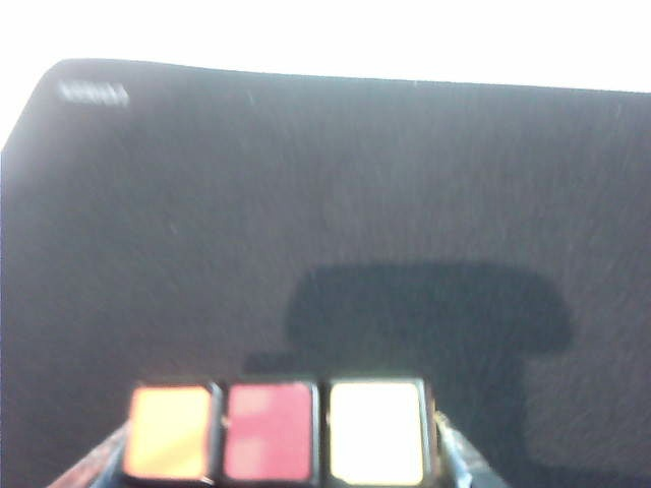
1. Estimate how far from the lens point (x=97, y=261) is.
7.1 in
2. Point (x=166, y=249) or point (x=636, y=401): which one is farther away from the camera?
point (x=166, y=249)
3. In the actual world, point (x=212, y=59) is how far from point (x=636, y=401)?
8.0 in
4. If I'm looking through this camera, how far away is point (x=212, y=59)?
8.2 in
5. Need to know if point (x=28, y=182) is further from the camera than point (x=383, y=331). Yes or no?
yes
